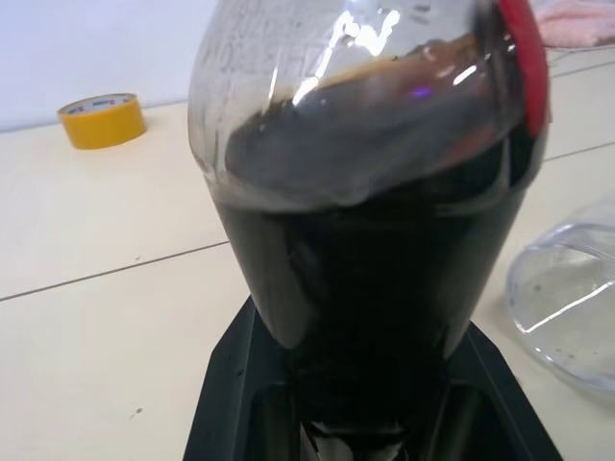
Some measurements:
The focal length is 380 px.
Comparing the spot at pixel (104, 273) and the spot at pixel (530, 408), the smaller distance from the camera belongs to the spot at pixel (530, 408).
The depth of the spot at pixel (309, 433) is 6.8 cm.
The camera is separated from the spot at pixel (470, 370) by 6.6 cm.
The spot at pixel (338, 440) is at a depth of 6.7 cm.
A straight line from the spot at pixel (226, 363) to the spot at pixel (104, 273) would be 20.0 cm long.
